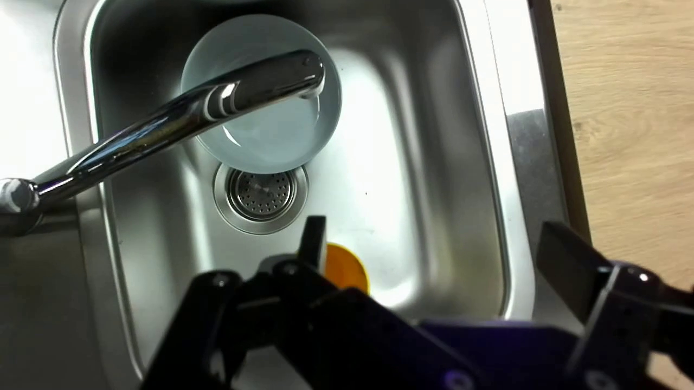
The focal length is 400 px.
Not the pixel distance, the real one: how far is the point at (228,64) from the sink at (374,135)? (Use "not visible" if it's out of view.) roughly 8.0 in
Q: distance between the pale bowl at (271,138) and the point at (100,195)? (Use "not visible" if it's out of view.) roughly 8.4 in
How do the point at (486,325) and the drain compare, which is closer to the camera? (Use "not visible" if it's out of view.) the point at (486,325)
